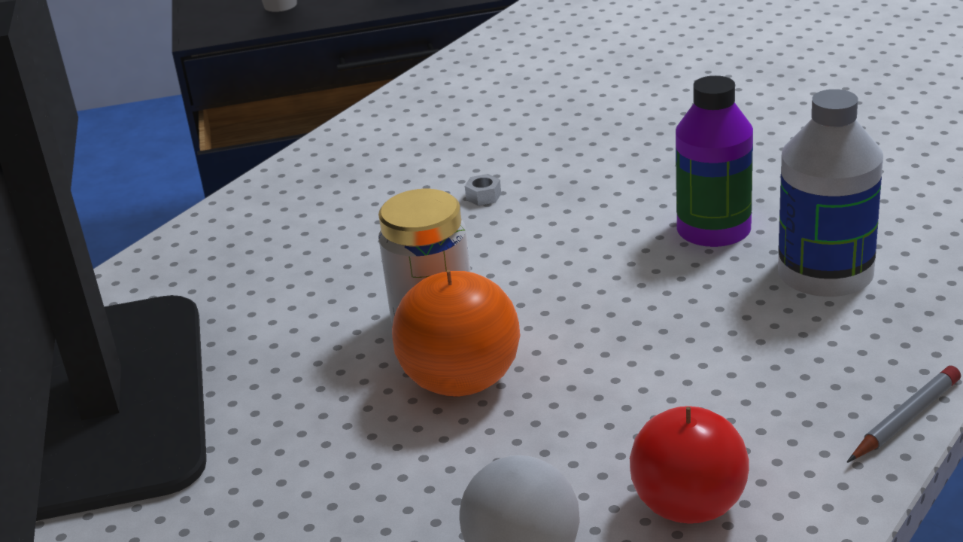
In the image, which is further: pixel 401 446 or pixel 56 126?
pixel 56 126

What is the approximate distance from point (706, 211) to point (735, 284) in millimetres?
64

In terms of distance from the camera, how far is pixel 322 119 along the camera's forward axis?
238.9 cm

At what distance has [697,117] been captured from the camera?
1.006 metres

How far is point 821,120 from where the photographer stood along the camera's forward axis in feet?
3.050

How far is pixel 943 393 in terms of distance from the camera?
874 mm

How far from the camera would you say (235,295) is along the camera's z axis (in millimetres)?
1049

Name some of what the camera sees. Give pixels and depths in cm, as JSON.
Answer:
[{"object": "marker", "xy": [907, 411], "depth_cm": 85.2}, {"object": "nut", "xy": [483, 190], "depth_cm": 112.2}]

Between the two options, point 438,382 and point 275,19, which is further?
point 275,19

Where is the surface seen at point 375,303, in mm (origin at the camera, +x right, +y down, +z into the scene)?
(-78, 24, 1023)

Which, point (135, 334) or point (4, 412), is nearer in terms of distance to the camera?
point (4, 412)

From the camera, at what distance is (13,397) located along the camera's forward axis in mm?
745

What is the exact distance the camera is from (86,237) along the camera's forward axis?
273.0 cm

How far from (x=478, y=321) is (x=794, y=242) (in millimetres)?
245

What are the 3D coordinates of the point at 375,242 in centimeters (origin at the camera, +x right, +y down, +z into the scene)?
(-8.4, -2.2, 109.5)

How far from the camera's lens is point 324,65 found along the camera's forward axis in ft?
7.401

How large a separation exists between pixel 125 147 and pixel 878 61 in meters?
2.104

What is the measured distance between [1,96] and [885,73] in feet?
2.618
